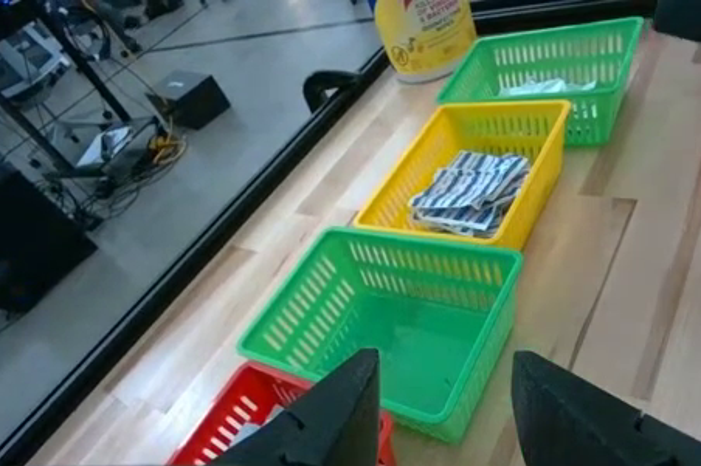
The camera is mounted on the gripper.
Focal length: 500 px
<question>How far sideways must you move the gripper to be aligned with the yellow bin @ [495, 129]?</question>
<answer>Right: 6.6 centimetres</answer>
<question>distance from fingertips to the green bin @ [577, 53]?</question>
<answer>43.5 centimetres</answer>
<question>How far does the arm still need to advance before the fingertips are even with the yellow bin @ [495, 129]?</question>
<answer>33.5 centimetres</answer>
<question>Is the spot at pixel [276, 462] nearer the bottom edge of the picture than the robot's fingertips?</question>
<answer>Yes</answer>
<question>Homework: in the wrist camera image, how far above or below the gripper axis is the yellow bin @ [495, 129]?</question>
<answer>Up: 3.4 centimetres</answer>
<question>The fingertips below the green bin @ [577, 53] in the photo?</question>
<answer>Yes</answer>
